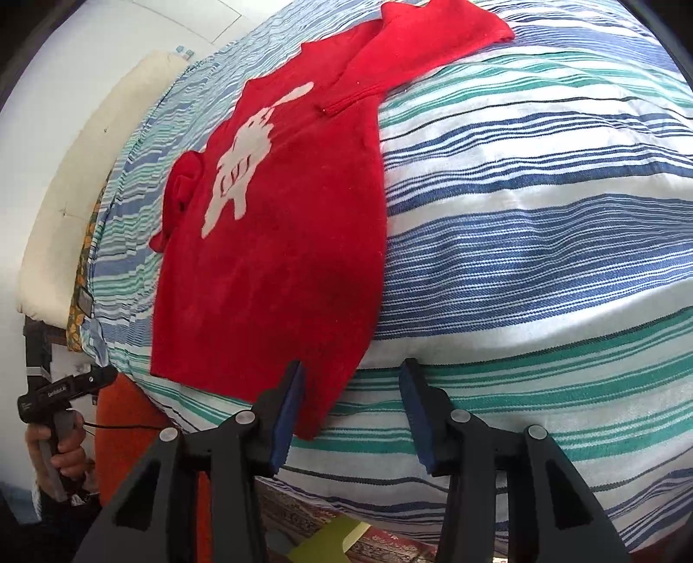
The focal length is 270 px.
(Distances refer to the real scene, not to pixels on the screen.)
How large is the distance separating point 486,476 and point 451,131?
160mm

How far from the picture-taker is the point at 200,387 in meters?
0.190

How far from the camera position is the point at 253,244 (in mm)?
192

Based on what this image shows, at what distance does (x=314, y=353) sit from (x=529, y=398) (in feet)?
0.333

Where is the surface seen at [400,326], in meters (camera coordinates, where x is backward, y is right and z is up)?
(-0.116, 0.023, -0.013)

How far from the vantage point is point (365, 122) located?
165 mm

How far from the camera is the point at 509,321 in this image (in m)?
0.085

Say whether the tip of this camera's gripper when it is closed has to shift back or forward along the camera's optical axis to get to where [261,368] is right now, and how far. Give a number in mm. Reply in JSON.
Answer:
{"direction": "forward", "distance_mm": 24}

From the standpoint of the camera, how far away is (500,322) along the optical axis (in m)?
0.087

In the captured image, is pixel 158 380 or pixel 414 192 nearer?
pixel 414 192

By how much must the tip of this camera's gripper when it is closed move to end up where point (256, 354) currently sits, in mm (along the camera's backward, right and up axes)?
(-30, -60, 0)

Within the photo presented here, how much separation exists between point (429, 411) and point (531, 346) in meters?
0.044

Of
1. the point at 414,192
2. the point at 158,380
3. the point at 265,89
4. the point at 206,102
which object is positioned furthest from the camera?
the point at 206,102

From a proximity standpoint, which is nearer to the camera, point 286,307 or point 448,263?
point 448,263

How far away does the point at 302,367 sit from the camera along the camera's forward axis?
0.364 ft

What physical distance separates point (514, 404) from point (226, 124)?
1.729ft

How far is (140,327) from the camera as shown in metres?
0.360

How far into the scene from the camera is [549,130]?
0.292 ft

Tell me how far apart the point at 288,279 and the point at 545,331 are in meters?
0.135

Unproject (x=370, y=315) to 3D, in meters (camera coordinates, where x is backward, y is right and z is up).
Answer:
(-0.125, 0.010, -0.009)

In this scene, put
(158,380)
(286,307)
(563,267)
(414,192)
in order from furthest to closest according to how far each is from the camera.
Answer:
(158,380) → (286,307) → (414,192) → (563,267)

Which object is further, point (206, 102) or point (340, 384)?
point (206, 102)

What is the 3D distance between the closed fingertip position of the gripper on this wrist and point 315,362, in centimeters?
1.9

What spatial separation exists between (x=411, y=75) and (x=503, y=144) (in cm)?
10.9

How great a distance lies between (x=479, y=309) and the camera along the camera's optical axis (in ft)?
0.308

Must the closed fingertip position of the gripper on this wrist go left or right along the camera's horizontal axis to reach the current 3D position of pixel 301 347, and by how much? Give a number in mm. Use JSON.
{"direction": "left", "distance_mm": 27}

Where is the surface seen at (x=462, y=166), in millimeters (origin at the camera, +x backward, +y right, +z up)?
(-115, 58, 66)
